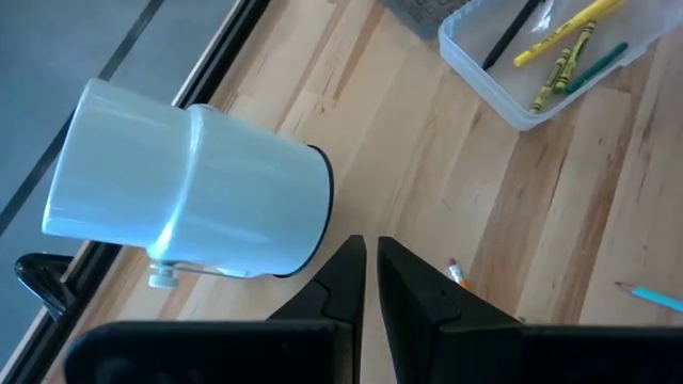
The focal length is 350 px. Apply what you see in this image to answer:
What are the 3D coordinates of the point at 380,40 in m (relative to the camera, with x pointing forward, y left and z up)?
(0.381, -0.040, 0.173)

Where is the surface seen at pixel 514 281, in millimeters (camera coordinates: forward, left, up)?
(285, -142, -70)

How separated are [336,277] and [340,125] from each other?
0.968ft

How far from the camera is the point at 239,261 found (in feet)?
0.756

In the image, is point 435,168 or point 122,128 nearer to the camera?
point 122,128

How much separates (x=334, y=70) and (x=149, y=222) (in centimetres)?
26.1

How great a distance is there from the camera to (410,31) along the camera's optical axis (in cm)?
37.8

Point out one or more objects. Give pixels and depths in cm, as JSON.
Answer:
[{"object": "white cup", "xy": [192, 181], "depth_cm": 19.1}]

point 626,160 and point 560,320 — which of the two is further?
point 626,160

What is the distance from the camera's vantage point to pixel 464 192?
315mm

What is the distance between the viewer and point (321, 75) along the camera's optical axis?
14.93 inches

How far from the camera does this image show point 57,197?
0.163 meters

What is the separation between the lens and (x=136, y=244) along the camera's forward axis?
206 millimetres

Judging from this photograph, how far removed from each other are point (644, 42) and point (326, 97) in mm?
311

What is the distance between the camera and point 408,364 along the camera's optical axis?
80 millimetres

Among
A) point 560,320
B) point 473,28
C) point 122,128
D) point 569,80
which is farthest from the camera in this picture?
point 473,28

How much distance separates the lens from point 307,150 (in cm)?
25.3

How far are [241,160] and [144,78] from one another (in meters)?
1.888
